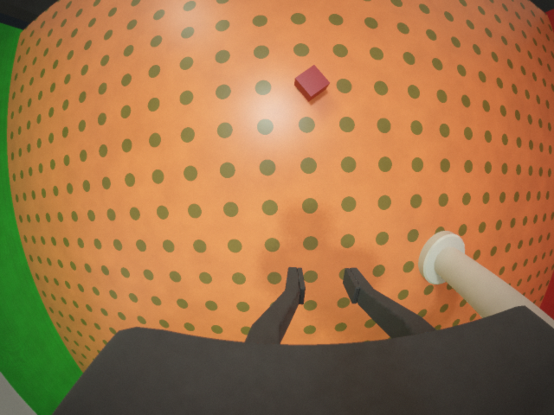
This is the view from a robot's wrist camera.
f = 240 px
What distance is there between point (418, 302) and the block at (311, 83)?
Approximately 0.390m
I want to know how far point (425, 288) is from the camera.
Approximately 0.338m
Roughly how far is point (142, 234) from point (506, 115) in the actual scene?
Approximately 0.673m
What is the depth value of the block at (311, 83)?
Approximately 0.250m
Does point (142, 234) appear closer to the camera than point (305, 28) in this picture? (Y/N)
N
